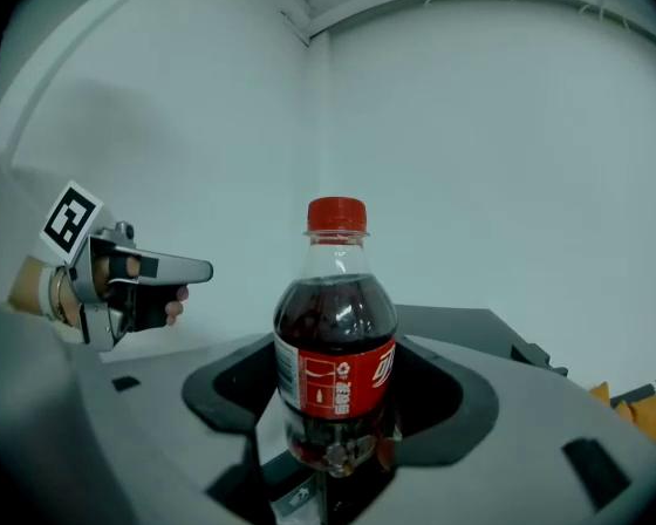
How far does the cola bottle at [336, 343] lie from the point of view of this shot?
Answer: about 0.058 m
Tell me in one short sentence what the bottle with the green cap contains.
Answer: The bottle's cap is red, not green, and it contains a dark liquid.
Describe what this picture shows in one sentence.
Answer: A plastic bottle of dark soda with a red cap stands in front of plain pale walls, with black gripper parts around its lower half and a hand holding a grey device with a black-and-white square marker on the left.
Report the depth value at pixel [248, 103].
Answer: about 0.513 m
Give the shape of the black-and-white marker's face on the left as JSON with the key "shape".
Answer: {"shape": "square"}
